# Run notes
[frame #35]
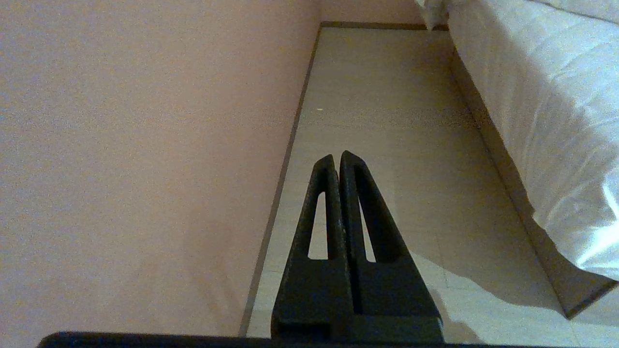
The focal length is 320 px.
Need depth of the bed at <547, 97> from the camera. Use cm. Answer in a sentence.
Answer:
The bed at <547, 97> sits about 72.4 cm away.
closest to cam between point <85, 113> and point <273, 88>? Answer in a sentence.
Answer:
I'd say point <85, 113>.
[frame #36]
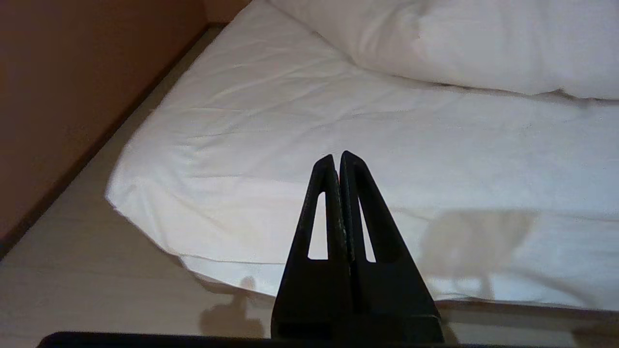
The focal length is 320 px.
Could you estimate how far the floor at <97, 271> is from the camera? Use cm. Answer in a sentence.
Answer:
I'd estimate 98.9 cm.
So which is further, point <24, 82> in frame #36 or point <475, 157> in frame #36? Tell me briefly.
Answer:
point <24, 82> in frame #36
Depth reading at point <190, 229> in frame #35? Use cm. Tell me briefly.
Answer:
Roughly 50.0 cm.
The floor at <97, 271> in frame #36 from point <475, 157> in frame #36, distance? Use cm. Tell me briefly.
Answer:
Looks like 109.9 cm.
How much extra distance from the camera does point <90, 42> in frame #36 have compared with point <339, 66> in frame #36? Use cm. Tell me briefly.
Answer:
Looks like 62.1 cm.
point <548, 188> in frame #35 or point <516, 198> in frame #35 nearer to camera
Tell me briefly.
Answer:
point <548, 188> in frame #35
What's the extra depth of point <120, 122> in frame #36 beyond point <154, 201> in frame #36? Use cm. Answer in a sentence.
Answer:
Depth difference is 98.7 cm.
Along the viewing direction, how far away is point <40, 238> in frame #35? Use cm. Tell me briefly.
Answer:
Close to 24.5 cm.
